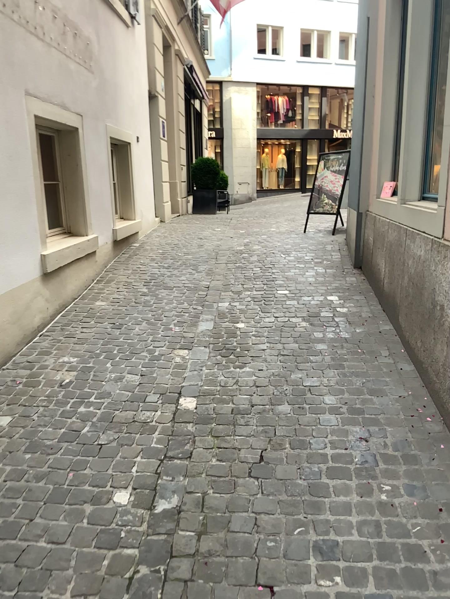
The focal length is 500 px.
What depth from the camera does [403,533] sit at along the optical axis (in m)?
1.86

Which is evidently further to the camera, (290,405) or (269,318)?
(269,318)

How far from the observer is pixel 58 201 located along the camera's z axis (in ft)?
15.5

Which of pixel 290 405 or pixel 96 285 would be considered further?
pixel 96 285

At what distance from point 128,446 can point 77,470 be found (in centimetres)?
27

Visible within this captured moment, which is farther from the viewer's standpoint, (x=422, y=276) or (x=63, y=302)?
(x=63, y=302)

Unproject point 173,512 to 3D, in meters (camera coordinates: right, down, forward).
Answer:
(-0.21, 0.89, 2.03)

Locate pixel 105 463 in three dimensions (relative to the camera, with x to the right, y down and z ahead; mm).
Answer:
(-555, 799, 2334)

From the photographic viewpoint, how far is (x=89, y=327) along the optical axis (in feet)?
12.8

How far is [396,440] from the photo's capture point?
238cm

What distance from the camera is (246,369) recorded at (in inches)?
126

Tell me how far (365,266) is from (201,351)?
7.36 ft

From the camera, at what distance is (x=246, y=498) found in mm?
2092

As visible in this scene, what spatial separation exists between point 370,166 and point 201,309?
7.12 feet

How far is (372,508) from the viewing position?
1.99 m

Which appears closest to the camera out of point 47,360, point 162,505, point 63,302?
point 162,505

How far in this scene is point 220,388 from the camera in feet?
9.78

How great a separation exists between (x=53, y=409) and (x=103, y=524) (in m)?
0.97

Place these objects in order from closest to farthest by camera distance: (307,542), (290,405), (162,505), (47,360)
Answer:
1. (307,542)
2. (162,505)
3. (290,405)
4. (47,360)

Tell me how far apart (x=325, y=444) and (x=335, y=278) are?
2.78 metres

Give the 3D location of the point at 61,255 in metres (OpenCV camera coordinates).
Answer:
(-1.39, -0.32, 4.25)

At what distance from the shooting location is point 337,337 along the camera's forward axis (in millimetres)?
3596

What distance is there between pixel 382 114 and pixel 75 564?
14.0ft
